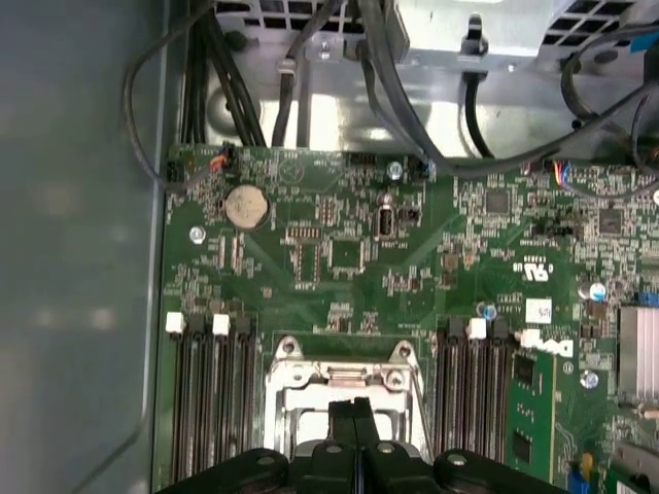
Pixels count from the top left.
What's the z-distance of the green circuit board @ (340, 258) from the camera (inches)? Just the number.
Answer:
7.8
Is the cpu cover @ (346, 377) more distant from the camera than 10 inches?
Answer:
no
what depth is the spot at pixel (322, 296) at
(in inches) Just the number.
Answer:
7.8
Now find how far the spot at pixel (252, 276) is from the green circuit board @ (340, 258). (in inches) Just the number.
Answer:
1.7
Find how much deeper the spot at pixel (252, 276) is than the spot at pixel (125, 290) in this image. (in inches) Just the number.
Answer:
1.2
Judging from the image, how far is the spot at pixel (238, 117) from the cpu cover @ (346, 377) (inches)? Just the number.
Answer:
5.5
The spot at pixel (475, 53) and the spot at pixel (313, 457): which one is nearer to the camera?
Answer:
spot at pixel (313, 457)
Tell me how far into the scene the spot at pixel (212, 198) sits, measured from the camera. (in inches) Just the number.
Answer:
7.8
